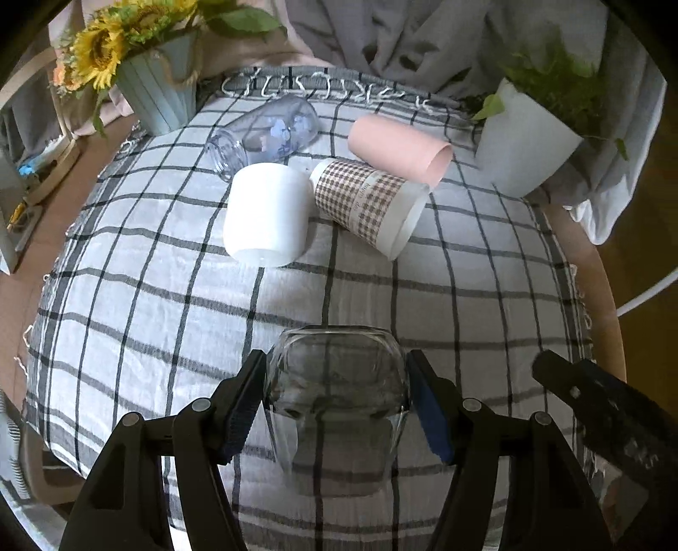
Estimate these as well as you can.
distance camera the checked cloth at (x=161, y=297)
Approximately 0.191 m
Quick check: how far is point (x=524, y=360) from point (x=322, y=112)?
Approximately 0.417 m
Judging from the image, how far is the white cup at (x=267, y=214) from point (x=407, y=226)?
Approximately 0.127 m
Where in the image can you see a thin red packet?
Thin red packet not found
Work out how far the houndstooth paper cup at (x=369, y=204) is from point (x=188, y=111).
Approximately 0.356 m
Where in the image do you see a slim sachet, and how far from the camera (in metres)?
Slim sachet not found
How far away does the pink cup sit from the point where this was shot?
Approximately 0.227 m
